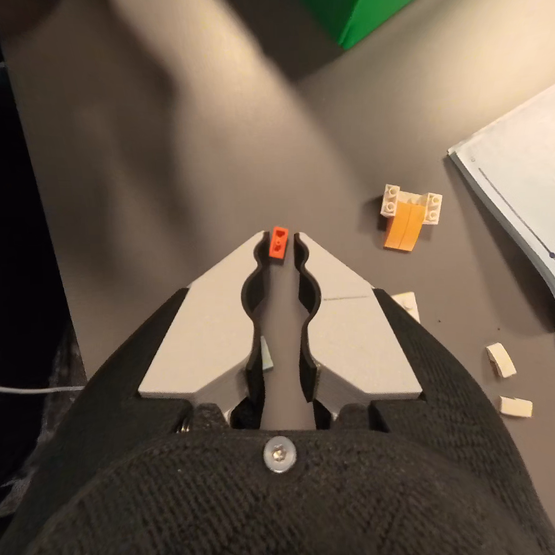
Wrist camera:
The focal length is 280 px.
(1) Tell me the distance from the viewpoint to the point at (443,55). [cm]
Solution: 15.4 centimeters.
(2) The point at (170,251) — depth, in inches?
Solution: 6.0 inches.
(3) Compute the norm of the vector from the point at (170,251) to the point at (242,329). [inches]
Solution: 3.6 inches.
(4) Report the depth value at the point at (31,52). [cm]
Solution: 14.4 centimeters.
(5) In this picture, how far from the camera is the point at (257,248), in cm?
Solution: 11.8 centimeters.
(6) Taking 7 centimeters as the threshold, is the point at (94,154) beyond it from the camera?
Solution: Yep.
